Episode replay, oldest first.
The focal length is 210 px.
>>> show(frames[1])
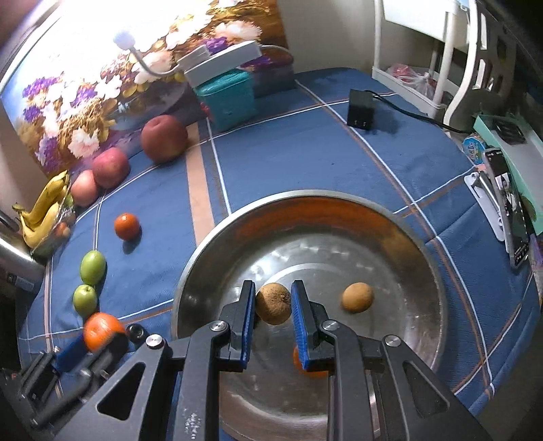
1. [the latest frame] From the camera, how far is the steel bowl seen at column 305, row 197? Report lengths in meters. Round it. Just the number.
0.18
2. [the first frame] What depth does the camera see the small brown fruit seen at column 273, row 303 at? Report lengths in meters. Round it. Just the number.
0.12
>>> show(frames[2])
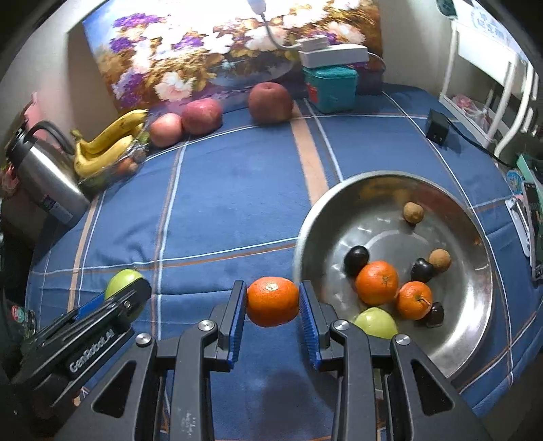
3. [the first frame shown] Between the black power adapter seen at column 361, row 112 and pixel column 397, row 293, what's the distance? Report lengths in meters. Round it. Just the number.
0.24
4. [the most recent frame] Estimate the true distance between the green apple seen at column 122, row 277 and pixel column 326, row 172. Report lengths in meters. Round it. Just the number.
0.25
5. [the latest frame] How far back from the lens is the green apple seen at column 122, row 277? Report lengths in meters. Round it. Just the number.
0.14
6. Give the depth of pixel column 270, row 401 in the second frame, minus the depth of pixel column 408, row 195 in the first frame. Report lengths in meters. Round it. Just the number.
-0.06
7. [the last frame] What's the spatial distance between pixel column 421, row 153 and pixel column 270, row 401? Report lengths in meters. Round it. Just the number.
0.38
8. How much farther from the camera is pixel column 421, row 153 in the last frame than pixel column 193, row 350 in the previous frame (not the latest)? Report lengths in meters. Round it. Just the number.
0.18
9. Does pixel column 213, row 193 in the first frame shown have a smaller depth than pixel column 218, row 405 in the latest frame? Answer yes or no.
No
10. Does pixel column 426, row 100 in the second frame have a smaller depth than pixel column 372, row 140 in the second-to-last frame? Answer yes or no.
No
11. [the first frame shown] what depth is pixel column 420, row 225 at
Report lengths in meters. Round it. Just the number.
0.18
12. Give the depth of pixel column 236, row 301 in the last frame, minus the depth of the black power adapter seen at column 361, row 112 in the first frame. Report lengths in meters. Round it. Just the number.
-0.14
